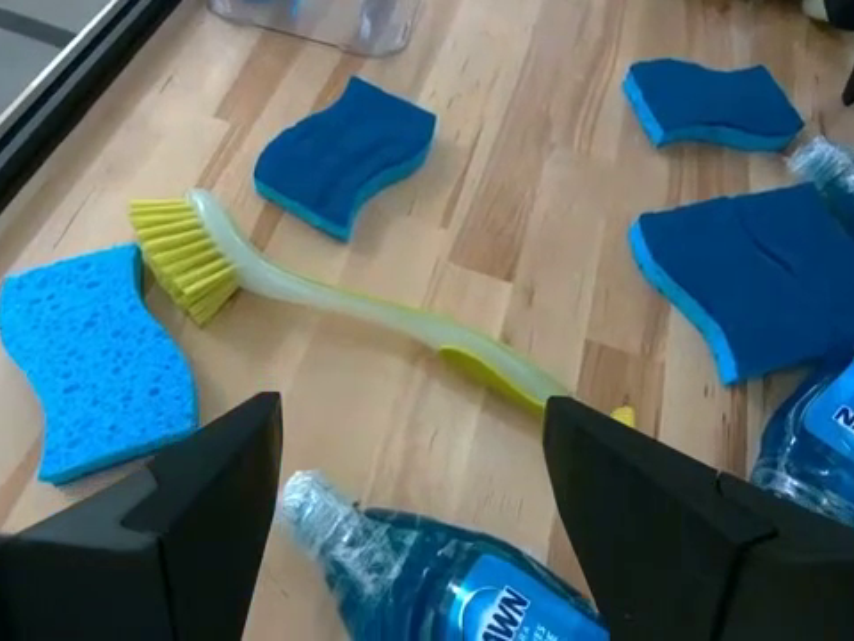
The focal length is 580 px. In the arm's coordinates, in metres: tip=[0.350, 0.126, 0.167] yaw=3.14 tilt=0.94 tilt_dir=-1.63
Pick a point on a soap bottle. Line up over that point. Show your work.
Soap bottle: pixel (429, 581)
Spot straight below the gripper: (377, 566)
Error right in the picture ≈ 0.019 m
Error up in the picture ≈ -0.005 m
Picture right, in the arm's axes = (cos(yaw), sin(yaw)) = (cos(3.14), sin(3.14)) = (-1.000, 0.002)
Picture up, in the arm's axes = (-sin(yaw), cos(yaw)) = (-0.002, -1.000)
Move = error right × picture right + error up × picture up = 0.019 × (-1.000, 0.002) + (-0.005) × (-0.002, -1.000) = (-0.019, 0.005) m
New position = tip + move = (0.350, 0.126) + (-0.019, 0.005) = (0.331, 0.131) m
Length of the move = √((-0.019)² + 0.005²) = 0.01965 m
Already lined up (within 0.02 m)? 0.01965 < 0.02, so yes
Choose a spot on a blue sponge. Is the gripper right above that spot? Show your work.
Blue sponge: pixel (102, 362)
Spot straight below the gripper: (377, 566)
Error right in the picture ≈ -0.123 m
Error up in the picture ≈ 0.088 m
Picture right, in the arm's axes = (cos(yaw), sin(yaw)) = (cos(3.14), sin(3.14)) = (-1.000, 0.002)
Picture up, in the arm's axes = (-sin(yaw), cos(yaw)) = (-0.002, -1.000)
Move = error right × picture right + error up × picture up = -0.123 × (-1.000, 0.002) + 0.088 × (-0.002, -1.000) = (0.123, -0.088) m
New position = tip + move = (0.350, 0.126) + (0.123, -0.088) = (0.473, 0.038) m
Length of the move = √(0.123² + (-0.088)²) = 0.151 m
Lined up (within 0.02 m)? 0.151 ≥ 0.02, so no
